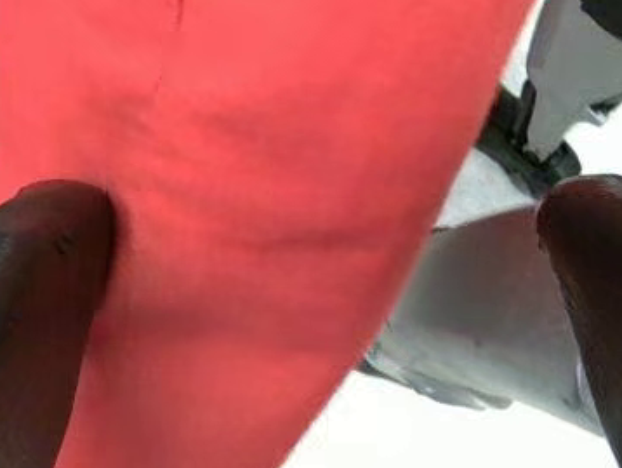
what depth is the surface at (138, 418) at 0.101 m
Please report the distance between the lens and the surface at (463, 86). 0.083 m
How far from the camera would you say the surface at (508, 25) is? 0.081 m
What's the camera's distance to the surface at (75, 263)? 0.080 m
